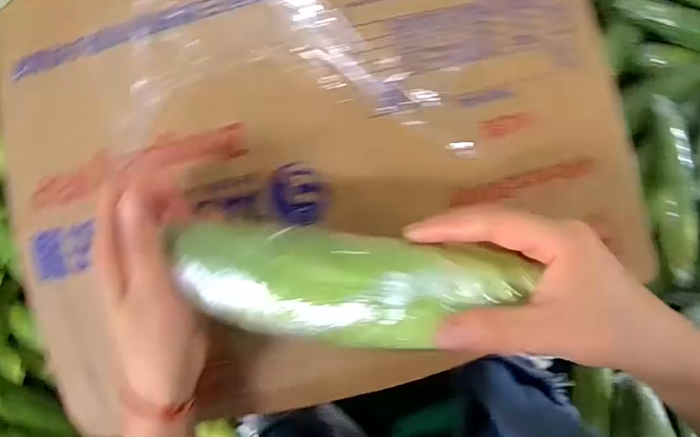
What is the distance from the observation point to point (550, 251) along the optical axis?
0.741ft

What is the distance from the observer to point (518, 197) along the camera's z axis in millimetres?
333

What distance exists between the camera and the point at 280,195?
337mm

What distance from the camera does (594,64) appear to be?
33.4 cm

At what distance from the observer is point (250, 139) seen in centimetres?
33.5

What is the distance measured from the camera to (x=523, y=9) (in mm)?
331

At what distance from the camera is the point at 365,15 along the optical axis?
0.328 meters

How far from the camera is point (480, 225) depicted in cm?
23.6

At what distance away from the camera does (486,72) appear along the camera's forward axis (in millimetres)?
332
